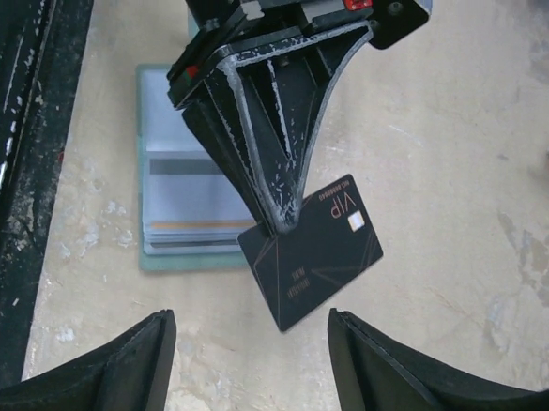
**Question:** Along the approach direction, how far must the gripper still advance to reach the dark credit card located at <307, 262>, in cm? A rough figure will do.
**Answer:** 6 cm.

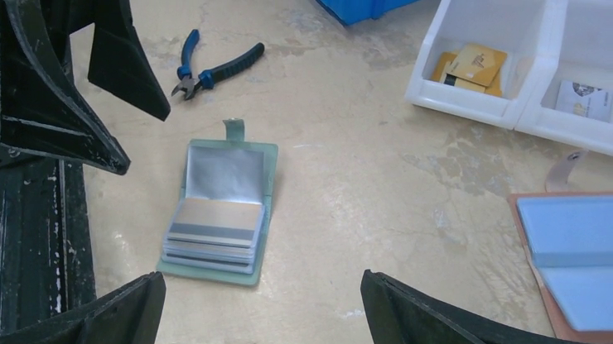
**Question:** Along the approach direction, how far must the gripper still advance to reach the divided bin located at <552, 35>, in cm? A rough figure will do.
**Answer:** 31 cm.

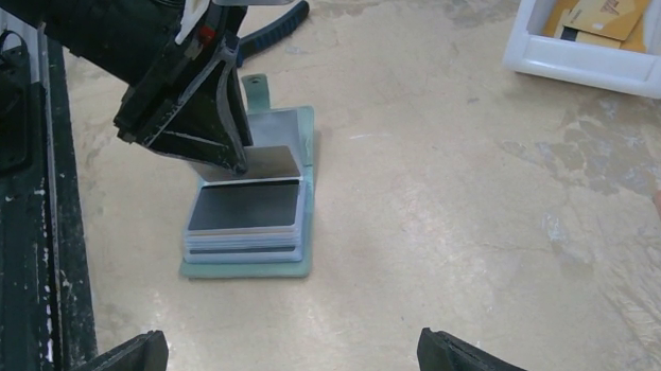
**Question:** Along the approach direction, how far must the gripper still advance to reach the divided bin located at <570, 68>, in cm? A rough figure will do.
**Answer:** 28 cm.

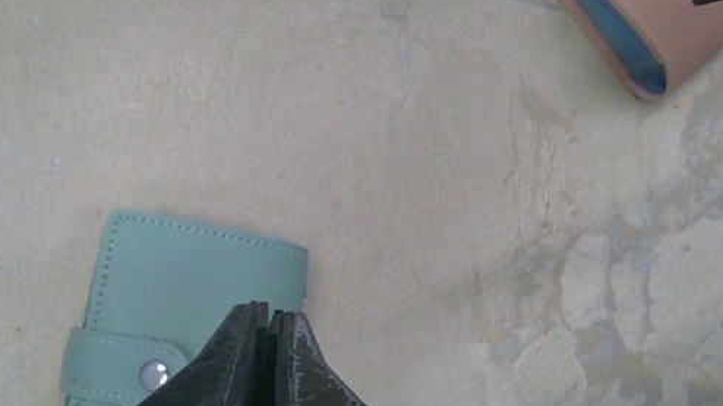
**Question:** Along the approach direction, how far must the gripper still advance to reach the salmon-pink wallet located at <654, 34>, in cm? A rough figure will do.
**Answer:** 16 cm.

